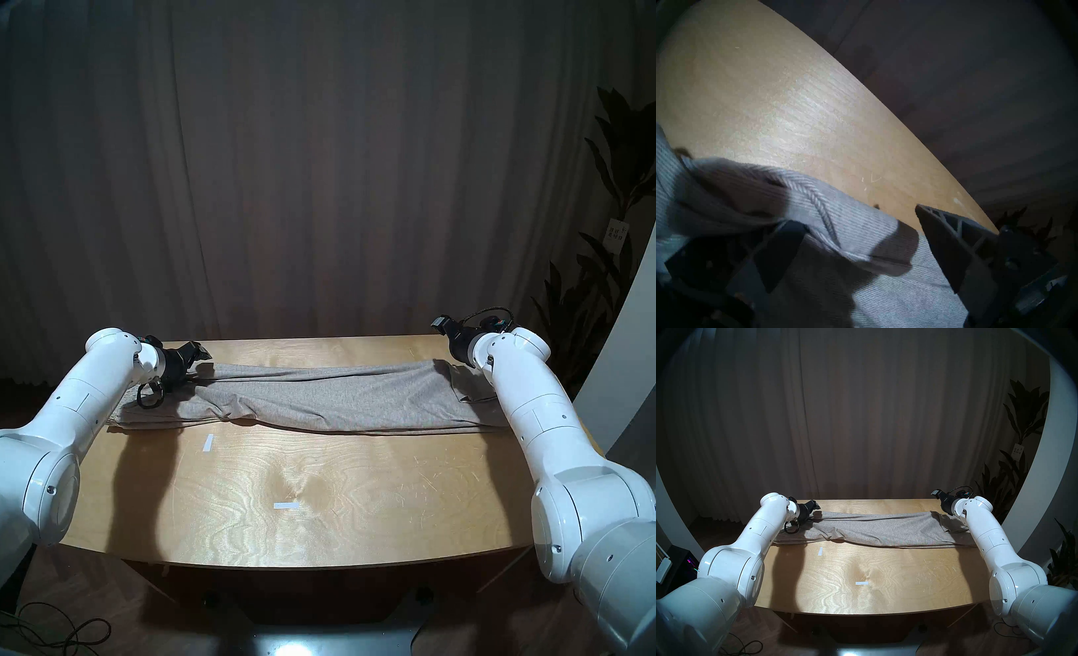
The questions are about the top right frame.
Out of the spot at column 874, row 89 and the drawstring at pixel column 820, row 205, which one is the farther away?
The spot at column 874, row 89

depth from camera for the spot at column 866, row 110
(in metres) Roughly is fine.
0.20 m

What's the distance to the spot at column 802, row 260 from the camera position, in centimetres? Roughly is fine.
10 cm

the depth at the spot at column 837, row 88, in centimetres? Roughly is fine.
18 cm

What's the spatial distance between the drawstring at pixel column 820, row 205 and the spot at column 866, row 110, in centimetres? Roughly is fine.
14 cm

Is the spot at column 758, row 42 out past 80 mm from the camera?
Yes

